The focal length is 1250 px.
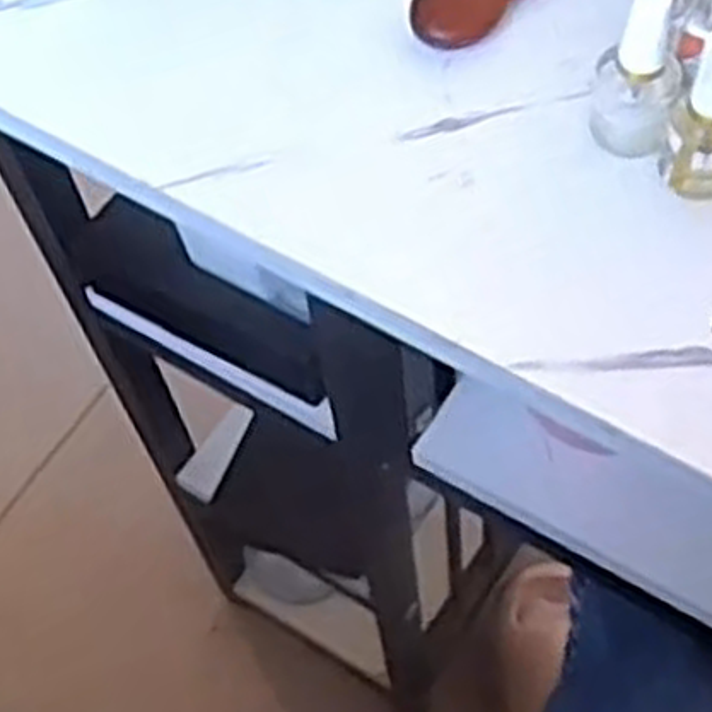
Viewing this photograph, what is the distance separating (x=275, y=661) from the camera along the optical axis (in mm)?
1156

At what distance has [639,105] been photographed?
1.536ft

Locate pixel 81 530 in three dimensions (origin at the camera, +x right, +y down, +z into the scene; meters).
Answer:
(-0.276, 0.175, 1.301)

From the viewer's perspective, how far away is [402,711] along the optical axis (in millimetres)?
1112

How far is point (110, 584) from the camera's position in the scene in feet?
4.251

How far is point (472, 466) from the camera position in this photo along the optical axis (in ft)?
1.995

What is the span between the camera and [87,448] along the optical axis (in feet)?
4.346

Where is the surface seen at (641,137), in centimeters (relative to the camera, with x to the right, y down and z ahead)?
(11.0, -8.4, 47.3)

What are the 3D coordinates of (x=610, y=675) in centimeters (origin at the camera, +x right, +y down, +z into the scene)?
(12.2, 15.3, 59.7)

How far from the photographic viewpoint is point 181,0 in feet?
1.806

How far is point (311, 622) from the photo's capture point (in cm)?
110.1

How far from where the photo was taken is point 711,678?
1.877 feet
